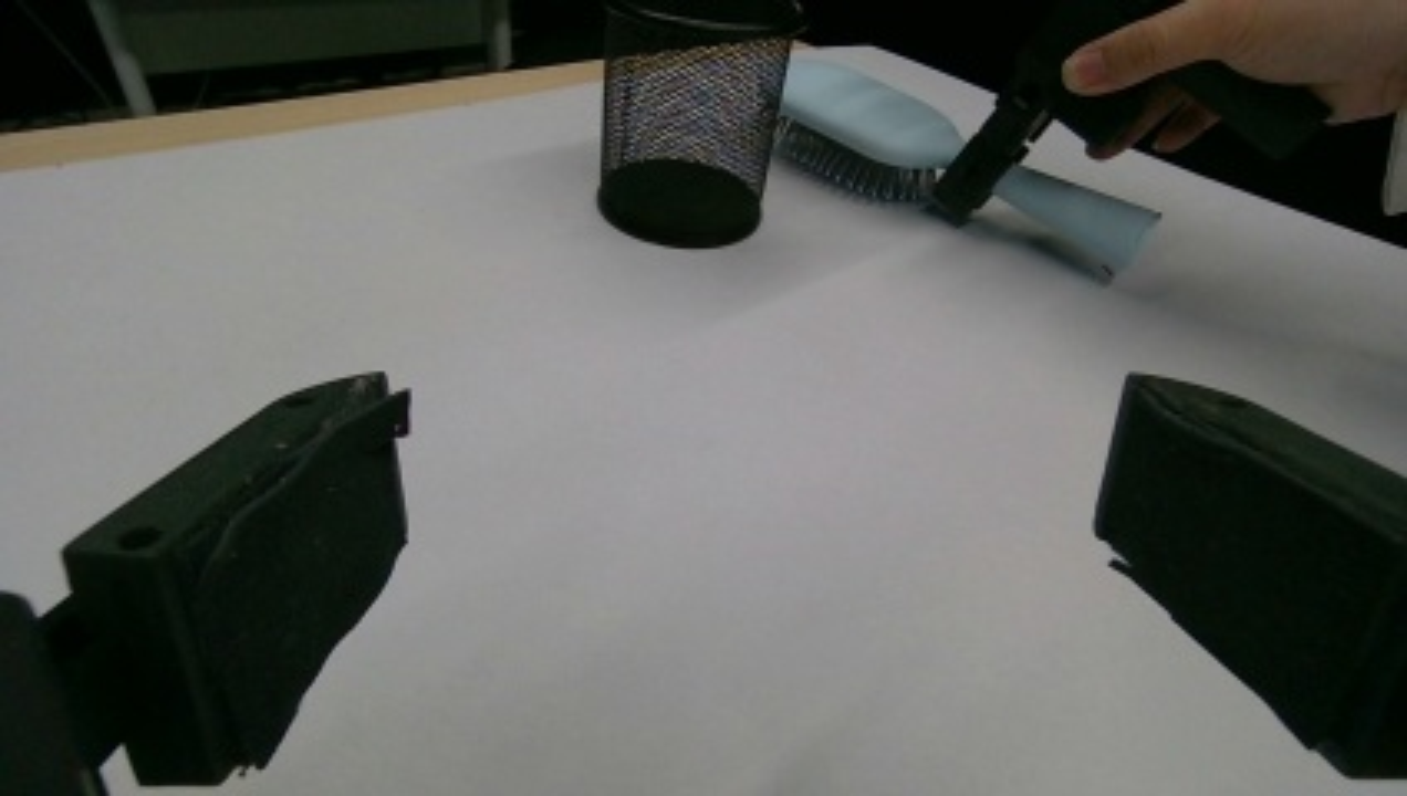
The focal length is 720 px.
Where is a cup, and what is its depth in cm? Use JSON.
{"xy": [695, 51], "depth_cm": 27.8}
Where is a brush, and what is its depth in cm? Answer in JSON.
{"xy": [867, 137], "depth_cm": 37.5}
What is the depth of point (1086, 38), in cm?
29.9
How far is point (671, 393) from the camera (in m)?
0.262
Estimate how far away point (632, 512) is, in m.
0.218
